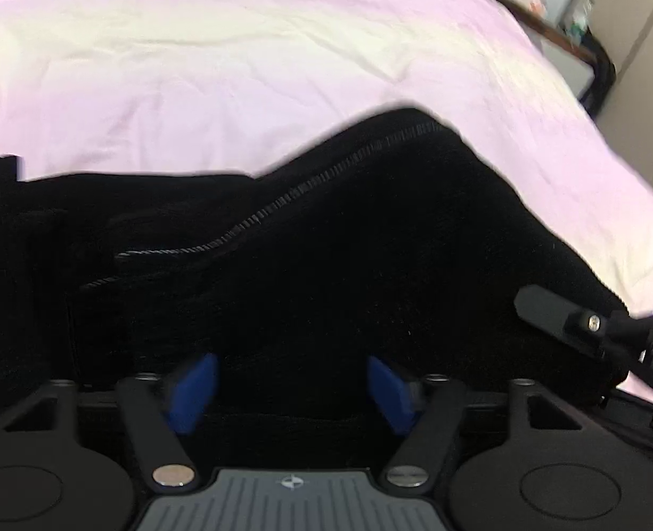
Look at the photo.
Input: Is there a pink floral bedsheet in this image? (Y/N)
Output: Y
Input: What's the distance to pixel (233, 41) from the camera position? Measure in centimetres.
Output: 42.6 cm.
